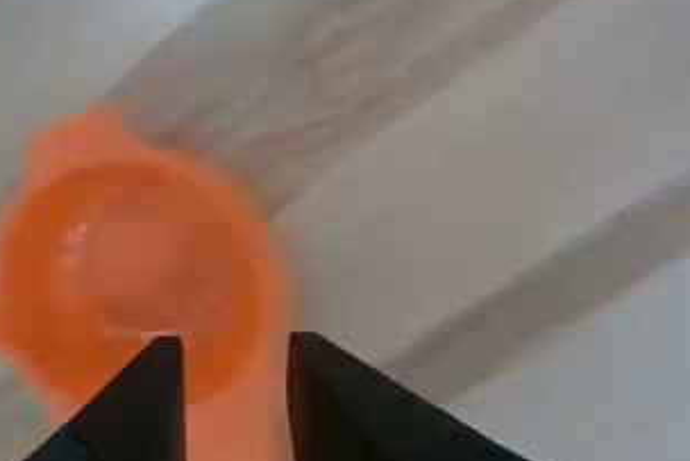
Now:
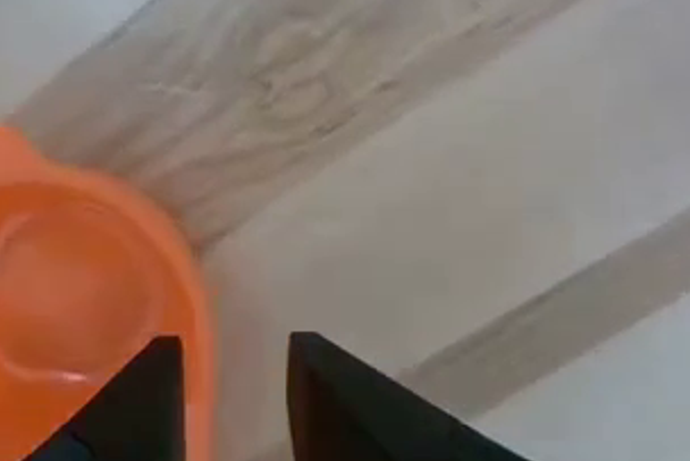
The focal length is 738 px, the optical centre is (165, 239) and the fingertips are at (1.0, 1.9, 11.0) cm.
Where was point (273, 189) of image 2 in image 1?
[328, 160]
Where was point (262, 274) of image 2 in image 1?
[322, 236]
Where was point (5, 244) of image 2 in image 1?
[99, 218]
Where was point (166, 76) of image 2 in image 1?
[229, 64]
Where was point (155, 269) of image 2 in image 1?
[229, 233]
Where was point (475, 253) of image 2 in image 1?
[499, 215]
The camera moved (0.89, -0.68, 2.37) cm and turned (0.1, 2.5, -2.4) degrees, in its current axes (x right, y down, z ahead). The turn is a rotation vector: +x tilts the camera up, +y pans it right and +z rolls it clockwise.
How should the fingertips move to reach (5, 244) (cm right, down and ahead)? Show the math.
Match in image 1: (99, 218)
Lens distortion: small
With the camera's turn undone = (99, 218) rotated by (-0.1, -2.5, 2.4) degrees = (67, 216)
Shift in x = 67 - 5 = 62 px
Pixels from centre = 67 - 165 = -98 px
Depth = (focal length × move right - pixels from centre × move ahead) / shift = (738 × 0.89 - (-98) × 2.37) / 62 = (656.82 - (-232.26)) / 62 = 889.08 / 62 = 14.3 cm
Right of the camera = (x - centre x) × depth / focal length = (5 - 165) × 14.3 / 738 = -3.1 cm
Down from the camera = (y - centre y) × depth / focal length = (244 - 239) × 14.3 / 738 = 0.1 cm
From the fingertips = (right, down, depth) - fingertips = (-3.1, 0.1, 14.3) - (1.0, 1.9, 11.0) = (-4.1, -1.8, 3.3) cm
Between the fingers? no
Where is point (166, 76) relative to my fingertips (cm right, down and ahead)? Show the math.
Match in image 1: (229, 64)
Lens distortion: small
With the camera's turn undone = (229, 64) rotated by (-0.1, -2.5, 2.4) degrees = (204, 68)
Shift in x = 204 - 166 = 38 px
Pixels from centre = 204 - 165 = 39 px
Depth = (focal length × move right - pixels from centre × move ahead) / shift = (738 × 0.89 - 39 × 2.37) / 38 = (656.82 - 92.43) / 38 = 564.39 / 38 = 14.9 cm
Right of the camera = (x - centre x) × depth / focal length = (166 - 165) × 14.9 / 738 = 0.0 cm
Down from the camera = (y - centre y) × depth / focal length = (76 - 239) × 14.9 / 738 = -3.3 cm
From the fingertips = (right, down, depth) - fingertips = (0.0, -3.3, 14.9) - (1.0, 1.9, 11.0) = (-1.0, -5.2, 3.9) cm
Between the fingers? no
